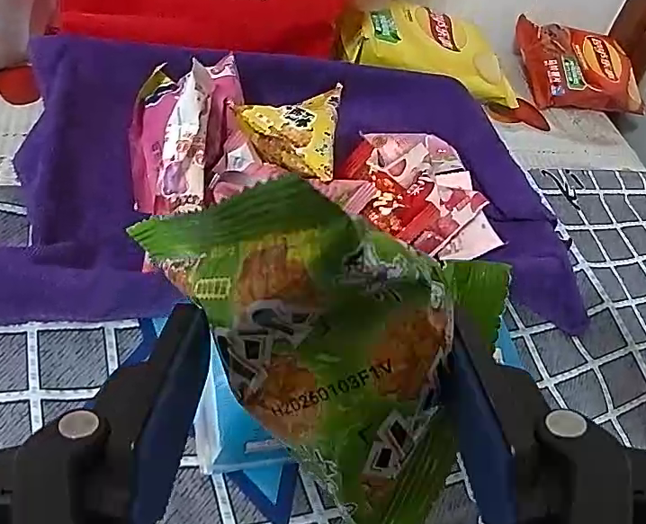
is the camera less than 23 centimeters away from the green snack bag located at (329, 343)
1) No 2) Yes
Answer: 2
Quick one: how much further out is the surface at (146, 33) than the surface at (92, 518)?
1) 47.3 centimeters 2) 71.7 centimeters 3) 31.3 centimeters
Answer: 3
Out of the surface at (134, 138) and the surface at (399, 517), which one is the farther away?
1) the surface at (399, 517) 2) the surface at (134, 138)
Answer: 2
